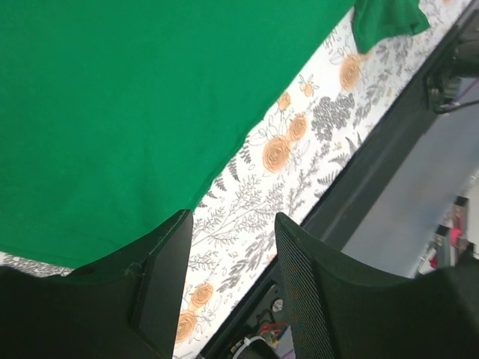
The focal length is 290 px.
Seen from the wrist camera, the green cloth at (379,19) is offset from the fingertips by 0.179m to the right.
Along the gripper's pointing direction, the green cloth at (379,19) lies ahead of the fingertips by 0.301m.
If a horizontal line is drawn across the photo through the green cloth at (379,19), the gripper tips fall below it.
